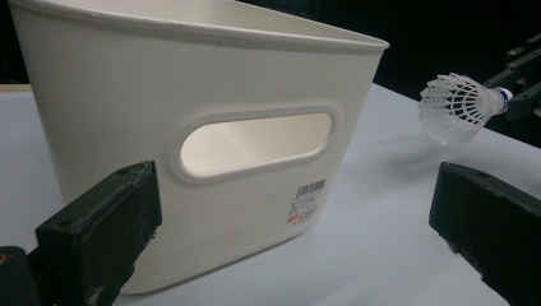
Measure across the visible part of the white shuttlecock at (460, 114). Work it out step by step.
True size: about 6.2 cm
Edges: (451, 144), (471, 79)
Apparent size = sqrt((471 - 451)^2 + (144 - 79)^2) = 68 px
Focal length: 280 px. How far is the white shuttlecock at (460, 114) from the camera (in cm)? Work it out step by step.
Depth = focal length * true size / apparent size = 280 * 6.2 / 68 = 25.5 cm
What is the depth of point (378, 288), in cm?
19.7
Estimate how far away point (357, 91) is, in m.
0.167
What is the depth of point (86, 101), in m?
0.102
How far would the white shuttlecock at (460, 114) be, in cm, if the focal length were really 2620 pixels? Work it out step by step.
Depth = focal length * true size / apparent size = 2620 * 6.2 / 68 = 238.9 cm
